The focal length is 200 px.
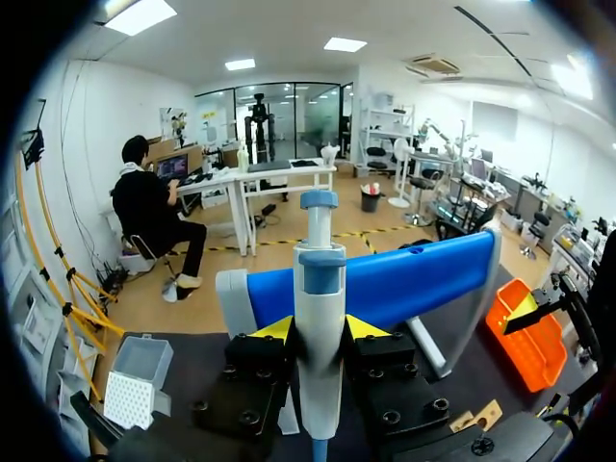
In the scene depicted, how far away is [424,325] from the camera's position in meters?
0.372

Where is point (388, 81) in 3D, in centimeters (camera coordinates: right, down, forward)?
(158.9, -360.6, 336.6)

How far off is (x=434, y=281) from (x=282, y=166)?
1655mm

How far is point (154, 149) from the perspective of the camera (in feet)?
6.663

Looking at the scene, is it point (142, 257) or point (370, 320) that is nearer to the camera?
point (370, 320)

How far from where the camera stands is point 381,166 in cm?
285.4

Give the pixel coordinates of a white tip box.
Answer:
(135,384)

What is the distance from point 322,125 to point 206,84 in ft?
11.437

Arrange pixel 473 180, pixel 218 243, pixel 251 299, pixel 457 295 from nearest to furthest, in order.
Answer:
pixel 251 299, pixel 457 295, pixel 473 180, pixel 218 243

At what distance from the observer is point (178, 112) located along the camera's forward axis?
2997 millimetres

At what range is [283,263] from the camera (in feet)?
5.752

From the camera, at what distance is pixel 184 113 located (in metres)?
3.279

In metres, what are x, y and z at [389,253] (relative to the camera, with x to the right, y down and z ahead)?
(0.055, 0.010, 0.151)

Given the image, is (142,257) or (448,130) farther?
(448,130)

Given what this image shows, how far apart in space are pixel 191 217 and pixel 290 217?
4.974 feet

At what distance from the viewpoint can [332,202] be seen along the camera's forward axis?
0.091m

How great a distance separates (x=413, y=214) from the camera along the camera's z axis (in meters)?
2.538

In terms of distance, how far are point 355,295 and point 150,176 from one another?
4.433ft
